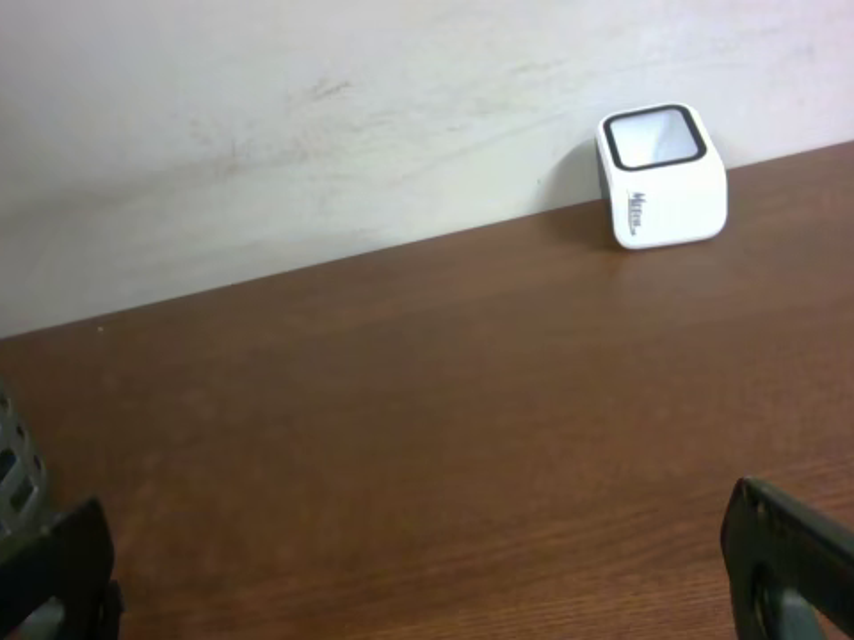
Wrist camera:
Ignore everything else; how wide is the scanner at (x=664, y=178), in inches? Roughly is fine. 4 inches or so.
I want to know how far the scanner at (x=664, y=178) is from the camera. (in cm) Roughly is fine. Maybe 47 centimeters.
